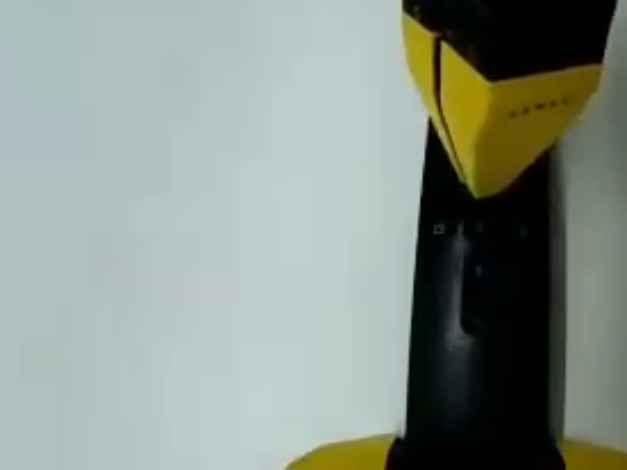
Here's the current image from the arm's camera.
Is the spot at pixel [587, 457] further away from the camera than the spot at pixel [412, 130]? (Y/N)

N.

Length of the straight line joining the spot at pixel [276, 137] and the spot at pixel [325, 103]? Give it in cm.

approx 2.1 centimetres

What is the depth value of the spot at pixel [559, 244]? Give it in cm.

The spot at pixel [559, 244] sits about 12.3 centimetres away.

Which sits closer to the camera, the spot at pixel [198, 384] or the spot at pixel [419, 80], in this frame?

The spot at pixel [419, 80] is in front.

How far does the camera sit from the spot at pixel [276, 137]? Give it in cm.

Approximately 16.8 centimetres.

Tell me how far into the scene the spot at pixel [325, 103] sits, measured from the camera. Give it in cm.

It's 16.5 centimetres away.

